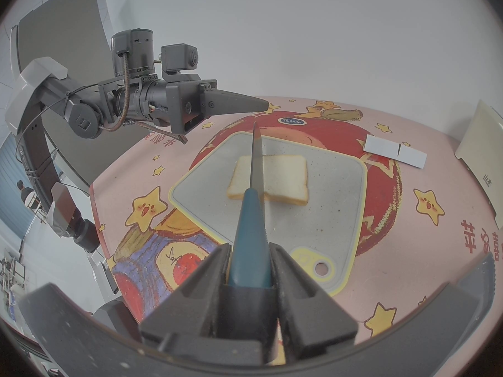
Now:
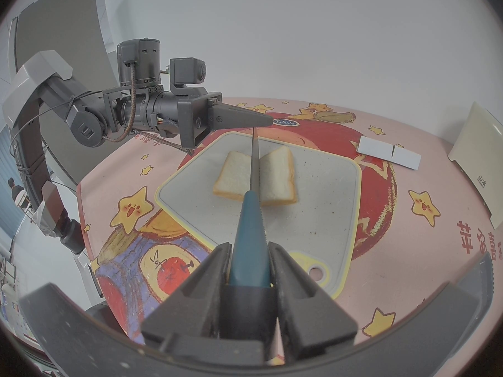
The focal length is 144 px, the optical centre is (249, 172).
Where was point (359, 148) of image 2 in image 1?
[365, 146]
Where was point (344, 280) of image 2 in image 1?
[348, 275]
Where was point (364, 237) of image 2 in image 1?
[368, 234]
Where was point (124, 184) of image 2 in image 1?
[137, 185]
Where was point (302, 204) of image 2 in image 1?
[309, 203]
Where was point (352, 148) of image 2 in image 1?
[358, 146]
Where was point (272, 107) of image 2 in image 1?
[279, 106]
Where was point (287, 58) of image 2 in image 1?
[293, 56]
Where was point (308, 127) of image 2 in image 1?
[315, 126]
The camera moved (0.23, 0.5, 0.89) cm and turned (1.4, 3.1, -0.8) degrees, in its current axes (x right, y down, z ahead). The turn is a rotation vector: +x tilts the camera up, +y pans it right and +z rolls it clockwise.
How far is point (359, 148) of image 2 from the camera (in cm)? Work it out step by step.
In image 1: (365, 146)
Lens distortion: too large to triangulate
Depth ≈ 20.1 cm
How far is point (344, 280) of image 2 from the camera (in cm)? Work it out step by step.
In image 1: (348, 275)
Lens distortion: too large to triangulate
Depth ≈ 9.2 cm
